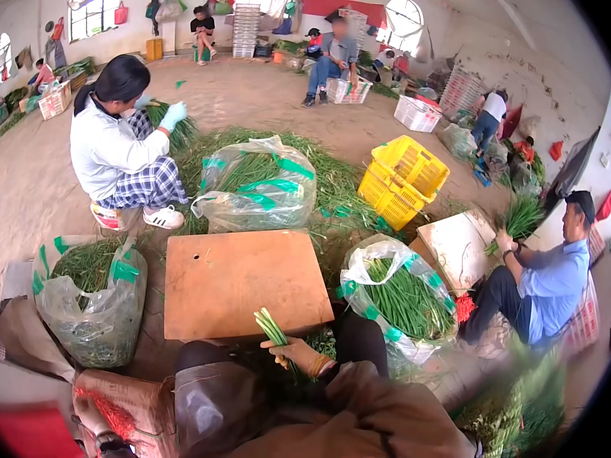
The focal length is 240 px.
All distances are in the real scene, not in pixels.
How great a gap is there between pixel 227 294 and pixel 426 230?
3.080 ft

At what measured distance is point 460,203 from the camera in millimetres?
2058

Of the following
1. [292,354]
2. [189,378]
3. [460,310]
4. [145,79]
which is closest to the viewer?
[189,378]

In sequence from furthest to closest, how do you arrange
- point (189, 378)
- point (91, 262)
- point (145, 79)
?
point (91, 262), point (145, 79), point (189, 378)

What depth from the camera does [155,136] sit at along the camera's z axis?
0.729m

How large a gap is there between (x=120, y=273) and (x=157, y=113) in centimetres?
84.3

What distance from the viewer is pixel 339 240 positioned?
1.319 meters

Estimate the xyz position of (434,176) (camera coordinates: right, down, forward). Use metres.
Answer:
(1.088, -0.415, 1.709)

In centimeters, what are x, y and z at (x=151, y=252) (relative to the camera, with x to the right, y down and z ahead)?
(-75.0, 12.5, 97.3)

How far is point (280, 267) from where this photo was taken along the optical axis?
2.530ft

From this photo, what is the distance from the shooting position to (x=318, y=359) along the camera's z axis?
0.467 metres

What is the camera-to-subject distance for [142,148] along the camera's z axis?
0.691 meters

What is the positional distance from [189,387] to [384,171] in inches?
53.53

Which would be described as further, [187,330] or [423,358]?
[423,358]

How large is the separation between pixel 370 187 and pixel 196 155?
115.2cm

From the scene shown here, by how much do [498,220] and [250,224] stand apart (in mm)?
2561

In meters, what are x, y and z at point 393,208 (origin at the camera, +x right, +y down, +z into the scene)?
(0.547, -0.121, 1.384)

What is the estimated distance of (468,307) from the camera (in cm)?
86.3

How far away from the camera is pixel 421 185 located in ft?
6.024

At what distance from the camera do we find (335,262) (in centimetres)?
118.8

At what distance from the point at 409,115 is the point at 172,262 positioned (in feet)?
11.266

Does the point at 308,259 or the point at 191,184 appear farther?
the point at 191,184

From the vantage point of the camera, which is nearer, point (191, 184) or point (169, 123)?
point (169, 123)
